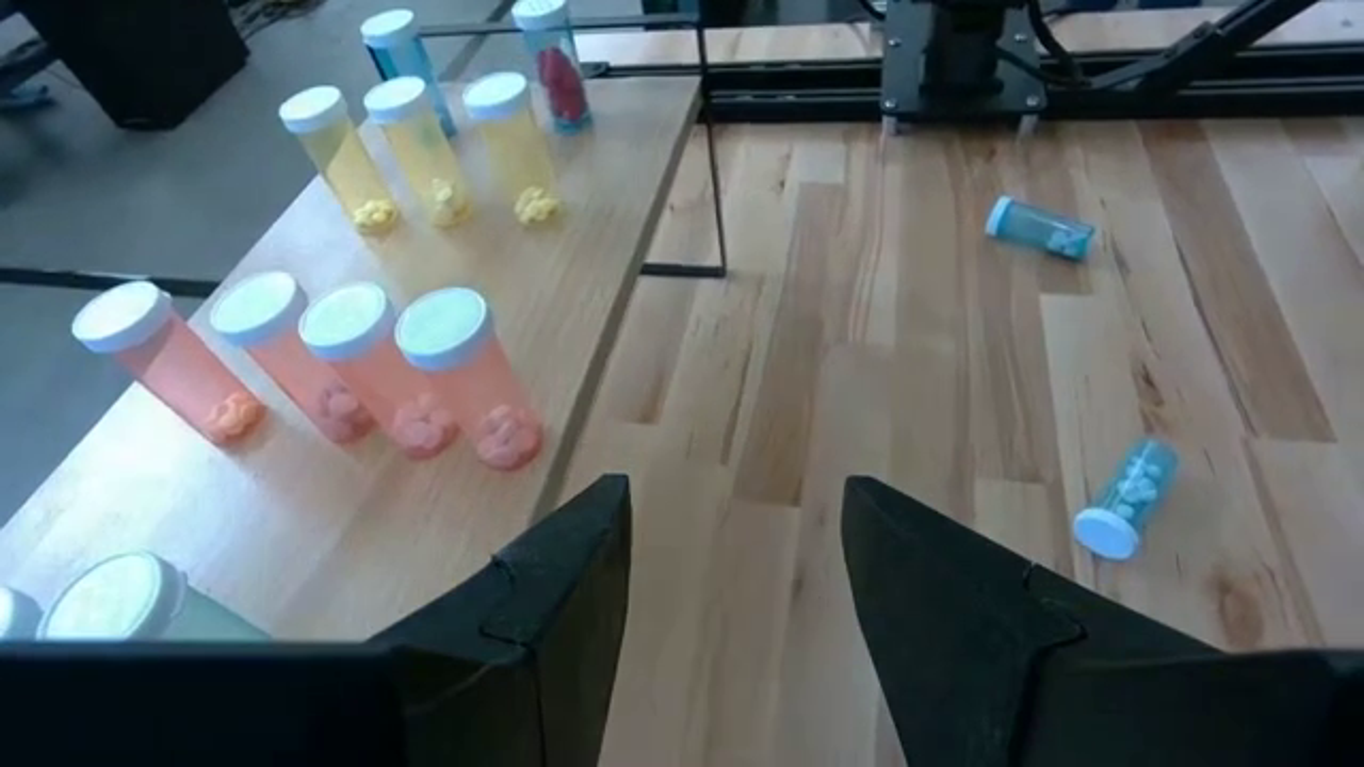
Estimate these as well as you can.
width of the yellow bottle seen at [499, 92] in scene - 0.9 inches.
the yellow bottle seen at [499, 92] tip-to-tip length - 2.5 inches.
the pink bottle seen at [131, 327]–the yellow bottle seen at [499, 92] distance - 6.3 inches.
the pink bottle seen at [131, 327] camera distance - 8.3 inches.
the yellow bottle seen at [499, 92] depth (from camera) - 11.3 inches.
